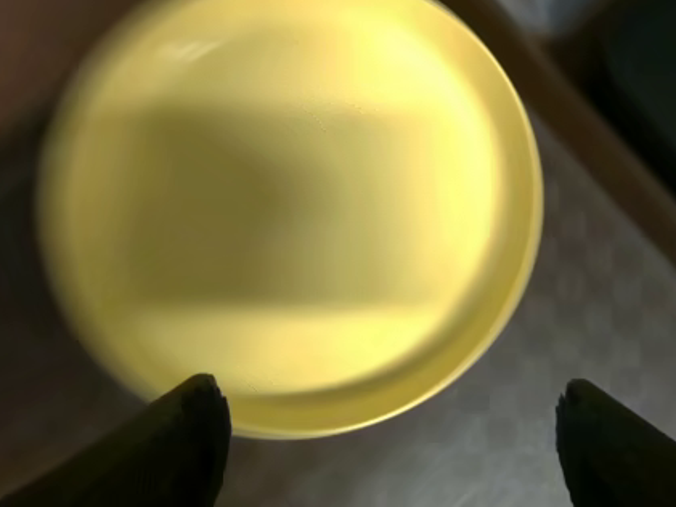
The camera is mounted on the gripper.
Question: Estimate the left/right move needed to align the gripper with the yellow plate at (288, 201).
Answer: Left 4.2 cm.

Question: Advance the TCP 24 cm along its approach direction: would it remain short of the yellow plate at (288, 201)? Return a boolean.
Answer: False

